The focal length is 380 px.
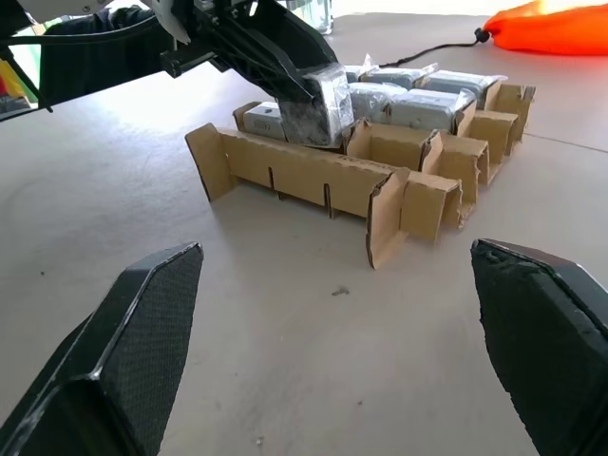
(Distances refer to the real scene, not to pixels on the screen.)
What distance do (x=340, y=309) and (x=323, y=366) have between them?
3.1cm

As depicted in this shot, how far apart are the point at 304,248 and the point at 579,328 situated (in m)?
0.162

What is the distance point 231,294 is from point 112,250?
9.6cm

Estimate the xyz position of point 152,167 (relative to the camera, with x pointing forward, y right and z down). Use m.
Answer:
(0.326, -0.127, -0.050)

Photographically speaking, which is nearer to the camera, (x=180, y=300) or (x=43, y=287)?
(x=180, y=300)

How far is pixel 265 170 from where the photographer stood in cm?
24.9

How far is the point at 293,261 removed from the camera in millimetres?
209

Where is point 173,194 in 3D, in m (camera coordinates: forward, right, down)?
(0.286, -0.095, -0.023)

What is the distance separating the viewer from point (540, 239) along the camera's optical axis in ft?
0.634

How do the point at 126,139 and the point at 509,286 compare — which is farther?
the point at 126,139

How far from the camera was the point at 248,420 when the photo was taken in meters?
0.141

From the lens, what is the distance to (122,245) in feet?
0.789

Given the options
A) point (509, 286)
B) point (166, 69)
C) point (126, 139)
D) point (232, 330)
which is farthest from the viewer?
point (126, 139)

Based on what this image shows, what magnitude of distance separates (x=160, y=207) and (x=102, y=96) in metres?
0.369

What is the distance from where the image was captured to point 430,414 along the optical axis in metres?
0.132

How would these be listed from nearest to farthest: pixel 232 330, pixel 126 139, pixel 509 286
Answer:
pixel 509 286, pixel 232 330, pixel 126 139

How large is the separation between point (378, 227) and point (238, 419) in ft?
0.346

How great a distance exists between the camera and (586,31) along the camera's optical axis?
37.1 cm

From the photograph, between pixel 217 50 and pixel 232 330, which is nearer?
pixel 232 330

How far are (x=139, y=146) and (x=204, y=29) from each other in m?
0.183

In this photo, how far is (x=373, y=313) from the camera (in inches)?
6.81

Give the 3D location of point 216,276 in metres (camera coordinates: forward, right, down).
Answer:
(0.206, -0.045, 0.028)

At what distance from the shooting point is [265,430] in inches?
5.39
